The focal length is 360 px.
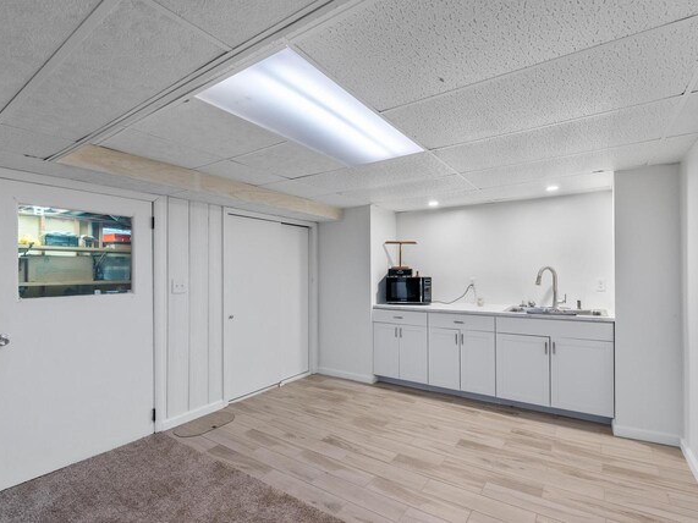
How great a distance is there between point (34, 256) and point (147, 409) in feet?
4.93

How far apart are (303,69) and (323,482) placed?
2.48m

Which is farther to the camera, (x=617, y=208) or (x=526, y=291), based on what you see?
(x=526, y=291)

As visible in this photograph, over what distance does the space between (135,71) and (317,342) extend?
4041mm

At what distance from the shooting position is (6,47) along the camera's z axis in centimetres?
122

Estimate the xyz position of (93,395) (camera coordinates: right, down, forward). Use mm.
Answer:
(-1952, 1027, 2849)

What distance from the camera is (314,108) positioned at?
1.96 metres

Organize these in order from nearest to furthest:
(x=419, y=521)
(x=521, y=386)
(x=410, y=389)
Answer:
(x=419, y=521) → (x=521, y=386) → (x=410, y=389)

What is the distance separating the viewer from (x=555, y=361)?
3.30 metres

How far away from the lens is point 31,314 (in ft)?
8.39

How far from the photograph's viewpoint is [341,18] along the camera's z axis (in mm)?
1188

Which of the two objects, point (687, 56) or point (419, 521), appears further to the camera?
point (419, 521)

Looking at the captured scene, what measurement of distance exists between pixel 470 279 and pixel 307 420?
8.37 feet

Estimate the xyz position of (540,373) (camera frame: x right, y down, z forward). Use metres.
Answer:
(1.86, 1.08, 3.38)

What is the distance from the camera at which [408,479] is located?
2422 mm

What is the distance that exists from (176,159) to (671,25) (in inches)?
109

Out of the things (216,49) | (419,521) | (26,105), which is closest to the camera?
(216,49)

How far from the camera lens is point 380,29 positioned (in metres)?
1.24

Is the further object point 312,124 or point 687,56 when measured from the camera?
point 312,124

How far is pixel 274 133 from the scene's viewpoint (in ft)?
7.15

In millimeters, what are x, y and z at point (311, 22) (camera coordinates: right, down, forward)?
(-119, -767, 1157)

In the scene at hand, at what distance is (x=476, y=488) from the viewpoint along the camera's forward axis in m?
2.30

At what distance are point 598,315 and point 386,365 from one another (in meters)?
2.32
